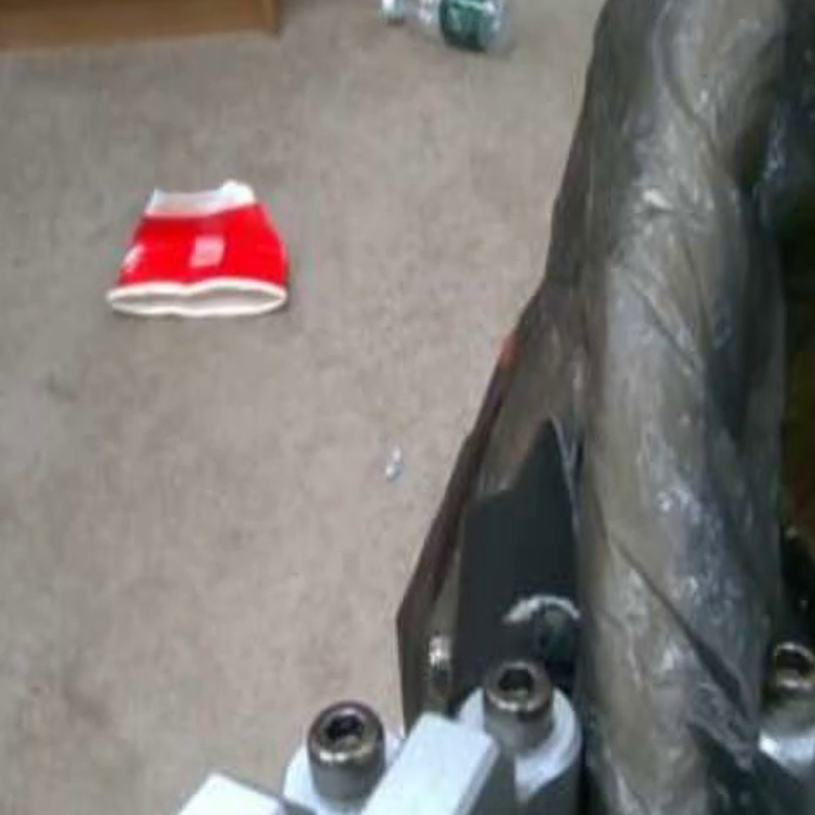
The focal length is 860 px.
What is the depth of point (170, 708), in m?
0.538
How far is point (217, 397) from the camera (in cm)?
70.4
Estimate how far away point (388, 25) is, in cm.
108.8
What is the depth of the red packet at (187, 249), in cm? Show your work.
True span: about 14.3 cm
Endpoints: (130, 249), (284, 249)
Apparent span = 284 - 130 = 154 px
Distance = focal length * true span / apparent span = 860 * 14.3 / 154 = 79.9 cm
